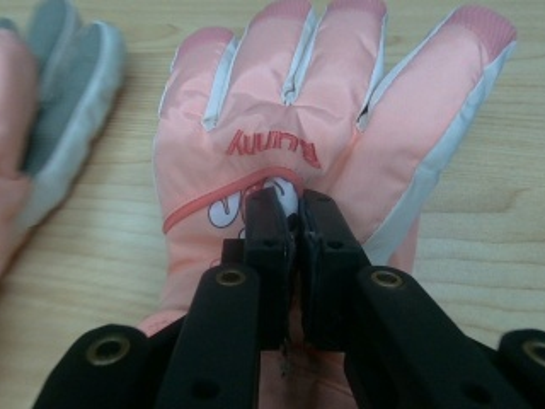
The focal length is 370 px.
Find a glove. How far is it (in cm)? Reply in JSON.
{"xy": [288, 116], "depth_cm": 12.5}
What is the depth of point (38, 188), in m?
0.155
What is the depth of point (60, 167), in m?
0.162
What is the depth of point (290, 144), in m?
0.118
